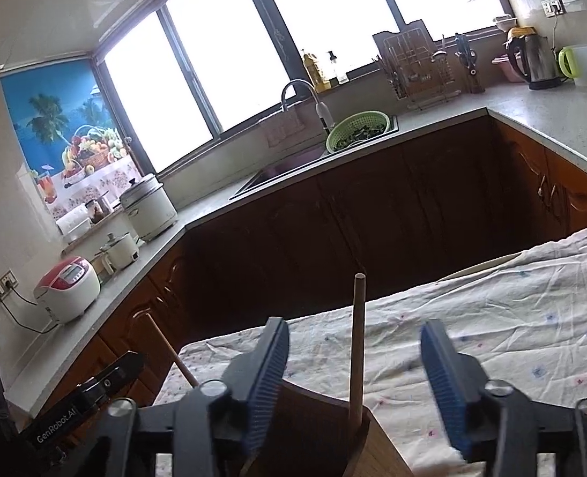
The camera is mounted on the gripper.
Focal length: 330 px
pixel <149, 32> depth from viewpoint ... 6 ft
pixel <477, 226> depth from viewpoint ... 4 ft
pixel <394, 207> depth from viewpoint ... 4 ft
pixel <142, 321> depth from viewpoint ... 4 ft
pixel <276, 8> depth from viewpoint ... 5 ft
